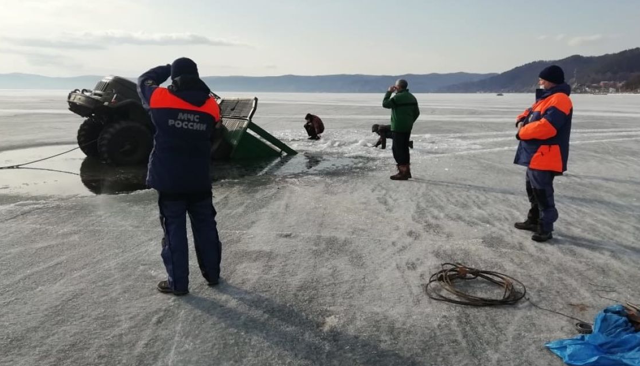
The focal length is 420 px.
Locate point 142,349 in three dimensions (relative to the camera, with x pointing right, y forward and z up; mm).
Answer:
(-1080, 2552, -1014)

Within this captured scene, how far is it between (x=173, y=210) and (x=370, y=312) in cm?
165

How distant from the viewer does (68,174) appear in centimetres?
733

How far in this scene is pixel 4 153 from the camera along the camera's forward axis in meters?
9.49

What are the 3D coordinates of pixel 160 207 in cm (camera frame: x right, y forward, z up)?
(-122, 321, -18)

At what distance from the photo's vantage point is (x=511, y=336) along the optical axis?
276 cm

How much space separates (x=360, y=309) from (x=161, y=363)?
138 centimetres

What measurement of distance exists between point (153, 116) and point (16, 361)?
175 cm

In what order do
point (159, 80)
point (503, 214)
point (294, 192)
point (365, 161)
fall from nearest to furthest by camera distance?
point (159, 80), point (503, 214), point (294, 192), point (365, 161)

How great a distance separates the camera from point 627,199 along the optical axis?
6081 mm

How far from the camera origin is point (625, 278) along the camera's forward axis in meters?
3.61

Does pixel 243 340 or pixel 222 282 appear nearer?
pixel 243 340

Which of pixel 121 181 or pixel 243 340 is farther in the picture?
pixel 121 181

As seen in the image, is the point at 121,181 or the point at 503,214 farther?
the point at 121,181

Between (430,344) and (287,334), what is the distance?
917 millimetres

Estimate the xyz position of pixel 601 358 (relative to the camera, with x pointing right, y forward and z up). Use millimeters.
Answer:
(1597, 2399, -994)

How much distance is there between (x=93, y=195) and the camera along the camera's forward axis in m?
6.01

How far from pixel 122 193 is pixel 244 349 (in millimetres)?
4438

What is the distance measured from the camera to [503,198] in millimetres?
6125

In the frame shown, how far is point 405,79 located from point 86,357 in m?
6.33

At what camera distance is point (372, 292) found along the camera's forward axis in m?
3.32

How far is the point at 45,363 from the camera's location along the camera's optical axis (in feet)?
7.87

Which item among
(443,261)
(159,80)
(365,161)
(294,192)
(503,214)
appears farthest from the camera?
(365,161)
